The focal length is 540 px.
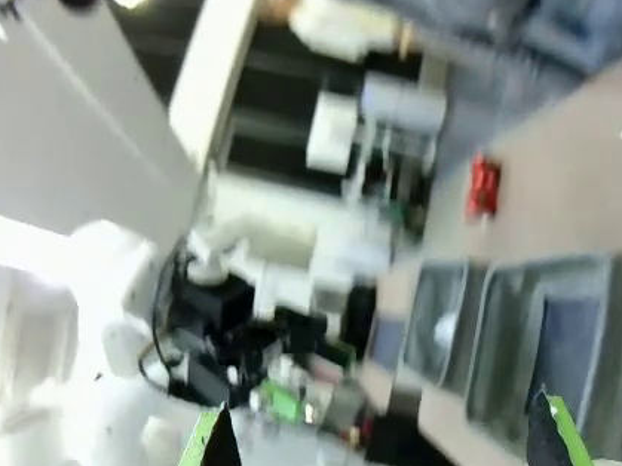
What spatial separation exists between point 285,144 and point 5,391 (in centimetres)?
404.8

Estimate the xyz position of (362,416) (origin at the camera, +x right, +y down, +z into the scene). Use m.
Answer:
(0.210, 0.748, 2.141)

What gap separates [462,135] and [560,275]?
13.325 ft

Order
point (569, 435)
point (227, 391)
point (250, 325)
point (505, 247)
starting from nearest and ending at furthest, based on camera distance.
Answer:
point (569, 435), point (227, 391), point (250, 325), point (505, 247)

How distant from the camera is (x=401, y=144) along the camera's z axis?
203.25 inches

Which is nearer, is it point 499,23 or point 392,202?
point 499,23

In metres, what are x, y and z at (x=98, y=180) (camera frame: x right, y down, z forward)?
(-1.404, -0.362, 3.430)

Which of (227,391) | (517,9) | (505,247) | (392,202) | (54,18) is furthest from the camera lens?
(392,202)

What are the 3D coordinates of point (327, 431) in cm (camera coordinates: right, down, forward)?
(6.4, 82.6, 218.0)

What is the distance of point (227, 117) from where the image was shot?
5922 millimetres

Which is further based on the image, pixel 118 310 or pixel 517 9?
pixel 517 9

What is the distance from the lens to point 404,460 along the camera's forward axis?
6.316ft

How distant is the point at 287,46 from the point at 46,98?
3856 millimetres

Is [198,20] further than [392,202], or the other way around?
[198,20]

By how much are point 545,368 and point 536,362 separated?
0.02m

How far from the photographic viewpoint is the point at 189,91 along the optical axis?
5.64 meters

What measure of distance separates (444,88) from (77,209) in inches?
151.71

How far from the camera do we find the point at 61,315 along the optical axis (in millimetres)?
3128

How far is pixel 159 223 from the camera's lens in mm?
4970

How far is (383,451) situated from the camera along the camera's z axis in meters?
1.92

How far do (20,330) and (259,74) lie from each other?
4.15 metres

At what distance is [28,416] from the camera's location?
2.73m

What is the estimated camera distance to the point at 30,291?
2.69m
